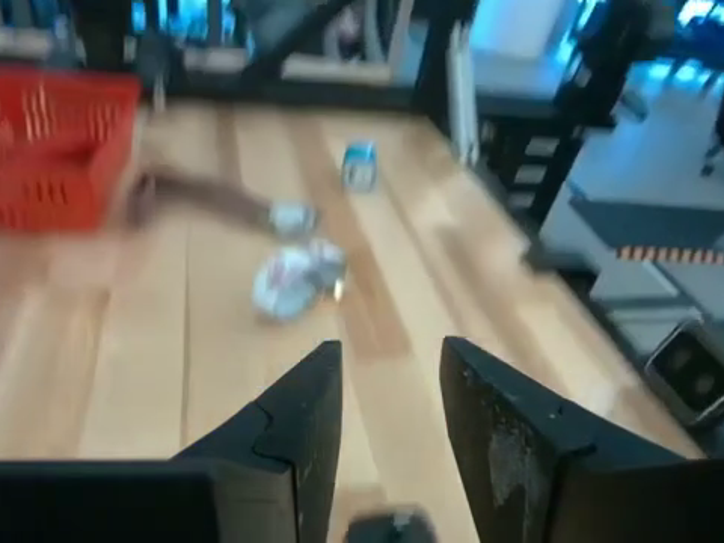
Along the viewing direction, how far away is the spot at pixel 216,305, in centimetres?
~29.7 cm
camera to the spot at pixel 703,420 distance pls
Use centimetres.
~27.2 cm
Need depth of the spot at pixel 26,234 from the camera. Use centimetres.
~31.6 cm
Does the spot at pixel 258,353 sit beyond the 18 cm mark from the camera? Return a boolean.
true
